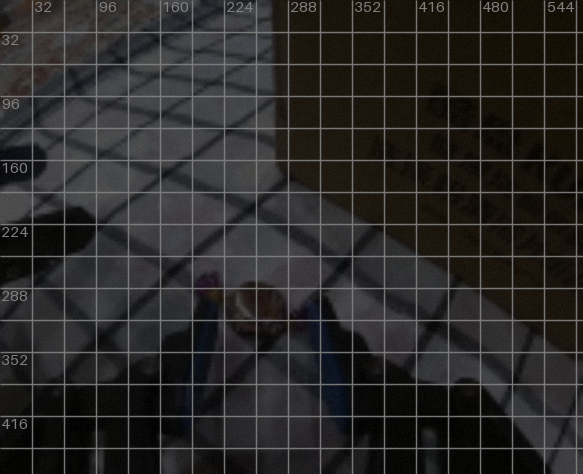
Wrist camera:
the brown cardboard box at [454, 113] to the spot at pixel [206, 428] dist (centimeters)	15.3
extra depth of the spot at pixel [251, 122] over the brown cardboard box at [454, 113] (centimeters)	12.0
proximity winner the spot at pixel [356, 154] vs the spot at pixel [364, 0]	spot at pixel [364, 0]
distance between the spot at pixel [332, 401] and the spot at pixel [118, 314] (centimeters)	11.4
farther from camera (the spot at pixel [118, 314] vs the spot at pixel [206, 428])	spot at pixel [118, 314]
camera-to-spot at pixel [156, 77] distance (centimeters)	24.4
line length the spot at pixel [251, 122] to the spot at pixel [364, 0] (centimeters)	14.3
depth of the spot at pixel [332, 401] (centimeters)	8.0
